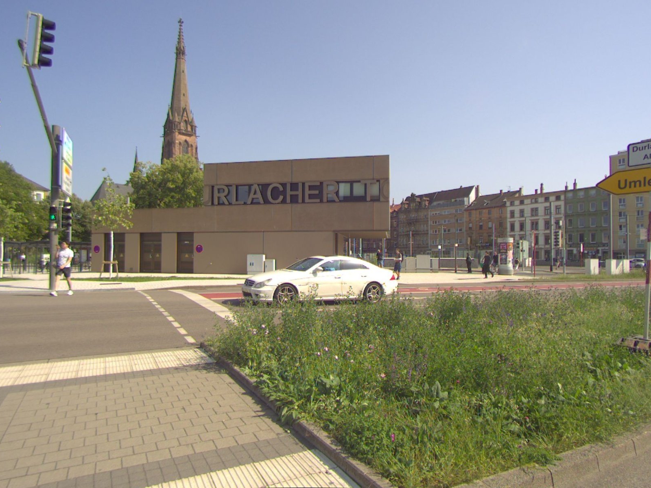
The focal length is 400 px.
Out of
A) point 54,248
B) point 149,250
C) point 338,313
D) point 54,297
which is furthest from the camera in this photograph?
point 149,250

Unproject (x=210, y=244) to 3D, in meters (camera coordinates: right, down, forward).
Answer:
(-8.10, 0.00, 27.74)

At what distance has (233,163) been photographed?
90.5 feet

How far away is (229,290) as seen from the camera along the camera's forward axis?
548 inches

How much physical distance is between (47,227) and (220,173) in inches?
544

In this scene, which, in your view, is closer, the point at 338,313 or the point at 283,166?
the point at 338,313

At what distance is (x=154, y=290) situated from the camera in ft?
44.6

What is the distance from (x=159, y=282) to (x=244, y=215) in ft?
36.7

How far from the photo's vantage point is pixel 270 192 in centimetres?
2730

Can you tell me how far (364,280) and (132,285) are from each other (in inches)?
396

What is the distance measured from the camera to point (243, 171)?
2746cm

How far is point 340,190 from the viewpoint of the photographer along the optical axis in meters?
26.7

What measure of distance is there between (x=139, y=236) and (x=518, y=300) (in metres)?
27.3

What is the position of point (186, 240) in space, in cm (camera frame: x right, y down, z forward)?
(-986, -23, 2788)

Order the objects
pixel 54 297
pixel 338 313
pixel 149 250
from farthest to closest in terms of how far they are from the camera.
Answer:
pixel 149 250 > pixel 54 297 > pixel 338 313

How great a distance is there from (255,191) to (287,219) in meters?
2.95

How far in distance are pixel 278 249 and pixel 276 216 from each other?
209 cm

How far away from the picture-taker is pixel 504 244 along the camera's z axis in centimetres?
3197

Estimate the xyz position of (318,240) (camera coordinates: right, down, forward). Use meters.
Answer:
(-0.49, -0.26, 26.51)

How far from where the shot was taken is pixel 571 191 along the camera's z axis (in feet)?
20.3

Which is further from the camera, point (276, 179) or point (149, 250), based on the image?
point (149, 250)

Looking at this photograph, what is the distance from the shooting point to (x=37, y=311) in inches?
335

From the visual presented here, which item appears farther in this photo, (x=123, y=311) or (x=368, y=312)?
(x=123, y=311)
